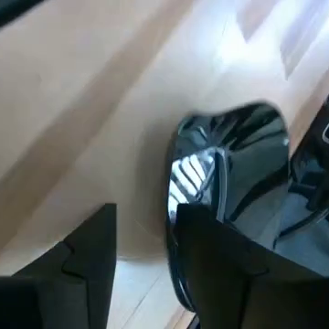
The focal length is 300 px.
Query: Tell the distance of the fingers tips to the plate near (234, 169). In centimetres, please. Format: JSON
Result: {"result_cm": 5.3}
